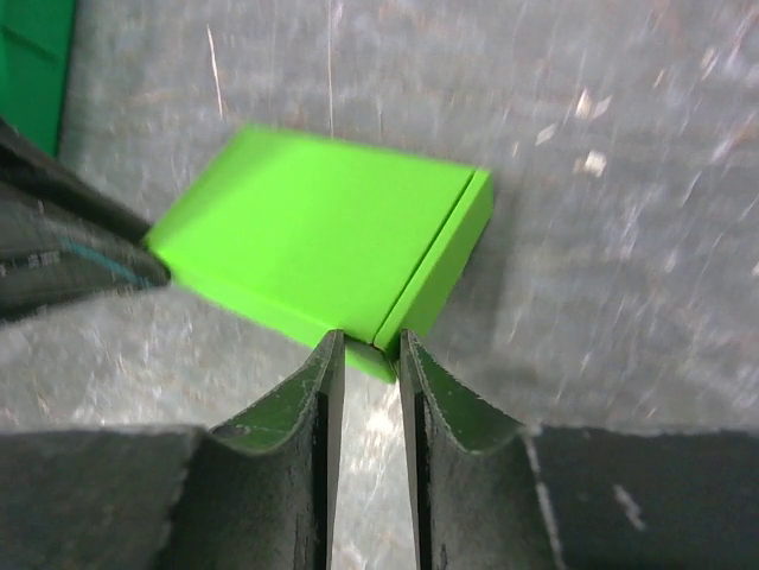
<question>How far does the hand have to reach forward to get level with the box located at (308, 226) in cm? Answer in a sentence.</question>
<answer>The forward distance from the fingertips along the gripper's axis to the box located at (308, 226) is 4.9 cm.</answer>
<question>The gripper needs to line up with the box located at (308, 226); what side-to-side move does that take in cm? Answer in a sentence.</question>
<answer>The left/right displacement of the box located at (308, 226) relative to the tool tip is 2.3 cm left.</answer>
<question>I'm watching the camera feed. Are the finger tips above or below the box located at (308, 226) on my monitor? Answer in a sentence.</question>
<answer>In the shot, the finger tips are below the box located at (308, 226).</answer>
